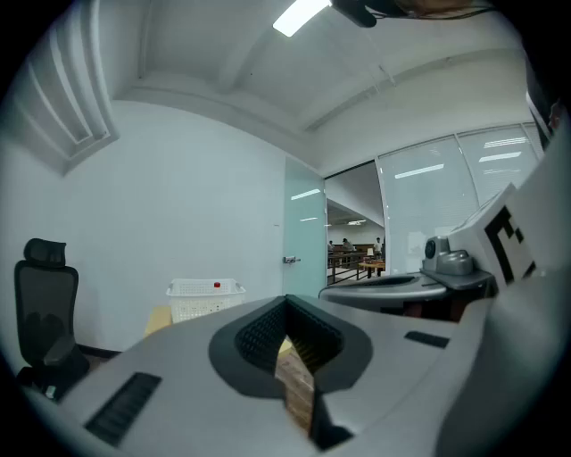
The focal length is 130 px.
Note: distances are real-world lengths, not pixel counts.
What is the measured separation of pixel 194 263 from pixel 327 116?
10.133 feet

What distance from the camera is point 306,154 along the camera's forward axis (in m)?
2.281

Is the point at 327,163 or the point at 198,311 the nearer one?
the point at 198,311

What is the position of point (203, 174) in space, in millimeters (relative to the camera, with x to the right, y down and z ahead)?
(-741, -501, 1087)

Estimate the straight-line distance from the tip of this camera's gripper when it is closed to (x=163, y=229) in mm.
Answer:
1231

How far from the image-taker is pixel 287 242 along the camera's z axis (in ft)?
5.173

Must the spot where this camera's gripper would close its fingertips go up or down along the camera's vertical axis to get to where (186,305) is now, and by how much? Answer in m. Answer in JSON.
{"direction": "down", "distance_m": 0.254}

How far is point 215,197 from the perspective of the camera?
3.793 feet

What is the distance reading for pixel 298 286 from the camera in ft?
5.337

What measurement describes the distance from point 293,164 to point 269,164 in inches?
14.58

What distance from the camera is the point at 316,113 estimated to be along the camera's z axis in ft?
5.950

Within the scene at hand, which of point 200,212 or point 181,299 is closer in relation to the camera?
point 181,299

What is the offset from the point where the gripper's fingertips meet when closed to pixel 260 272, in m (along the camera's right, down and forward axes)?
(-0.260, 0.423, 1.296)

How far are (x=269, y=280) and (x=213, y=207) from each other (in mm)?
977

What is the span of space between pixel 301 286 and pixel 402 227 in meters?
1.435

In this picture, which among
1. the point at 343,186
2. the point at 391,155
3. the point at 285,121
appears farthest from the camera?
the point at 343,186

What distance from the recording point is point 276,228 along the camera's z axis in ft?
5.157

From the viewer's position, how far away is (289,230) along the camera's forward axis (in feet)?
5.294

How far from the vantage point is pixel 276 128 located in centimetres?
187.9

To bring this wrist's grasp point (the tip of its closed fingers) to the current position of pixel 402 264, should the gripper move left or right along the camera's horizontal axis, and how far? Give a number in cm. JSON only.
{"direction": "right", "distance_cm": 133.7}

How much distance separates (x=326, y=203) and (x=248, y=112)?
5.983 ft

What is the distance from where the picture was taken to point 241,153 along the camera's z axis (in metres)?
1.331

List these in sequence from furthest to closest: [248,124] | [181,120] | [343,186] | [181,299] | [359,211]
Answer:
1. [359,211]
2. [343,186]
3. [248,124]
4. [181,120]
5. [181,299]

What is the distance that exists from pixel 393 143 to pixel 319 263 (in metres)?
2.011

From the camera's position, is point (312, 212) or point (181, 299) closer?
point (181, 299)

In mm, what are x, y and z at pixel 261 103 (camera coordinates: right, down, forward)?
(-350, -1951, 1644)

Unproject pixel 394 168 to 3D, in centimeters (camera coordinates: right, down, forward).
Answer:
(137.8, -75.6, 132.1)
